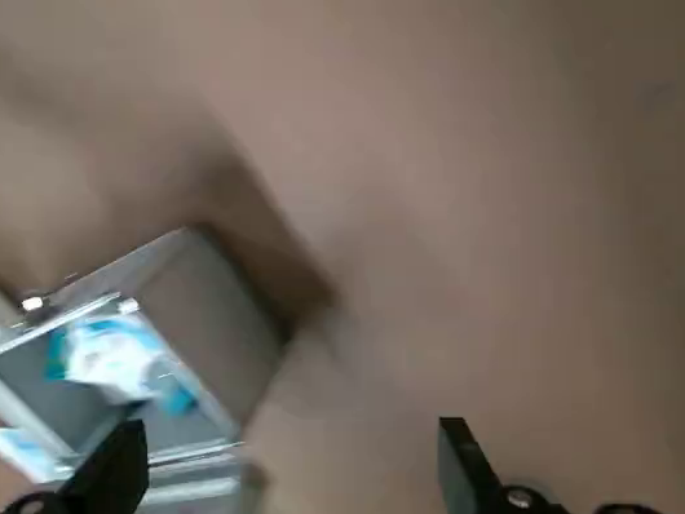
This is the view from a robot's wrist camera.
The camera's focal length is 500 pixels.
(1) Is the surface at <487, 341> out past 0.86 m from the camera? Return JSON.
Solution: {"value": false}
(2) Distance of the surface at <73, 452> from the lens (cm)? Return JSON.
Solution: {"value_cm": 50.8}
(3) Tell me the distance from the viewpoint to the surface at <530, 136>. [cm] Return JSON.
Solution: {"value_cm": 33.4}
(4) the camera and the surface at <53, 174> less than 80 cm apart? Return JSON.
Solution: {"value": true}
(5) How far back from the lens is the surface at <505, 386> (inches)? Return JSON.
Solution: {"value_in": 17.9}
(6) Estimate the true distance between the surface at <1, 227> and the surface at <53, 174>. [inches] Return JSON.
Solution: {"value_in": 4.6}
